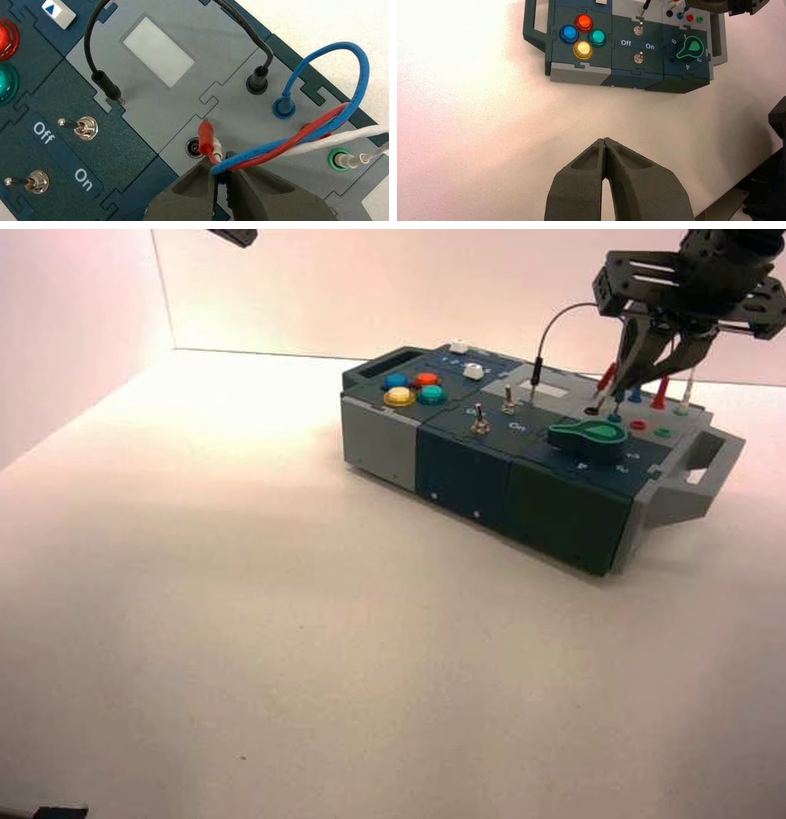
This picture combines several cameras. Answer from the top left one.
What's the distance from my viewpoint to the spot at column 106, row 88?
A: 0.284 m B: 0.508 m C: 0.908 m D: 0.159 m
=> D: 0.159 m
Depth estimate for the spot at column 183, row 185, please.
A: 0.021 m B: 0.203 m C: 0.045 m D: 0.096 m
=> D: 0.096 m
Estimate depth: the spot at column 247, row 188.
A: 0.151 m B: 0.094 m C: 0.059 m D: 0.242 m
=> B: 0.094 m
Quick one: the spot at column 20, row 52 or the spot at column 212, row 98, which is farther out from the camera?
A: the spot at column 212, row 98 B: the spot at column 20, row 52
=> B: the spot at column 20, row 52
What is the depth value of the spot at column 31, row 28?
A: 0.209 m B: 0.096 m
=> A: 0.209 m
Report the depth value at the spot at column 298, row 78.
A: 0.055 m B: 0.171 m C: 0.097 m
=> B: 0.171 m
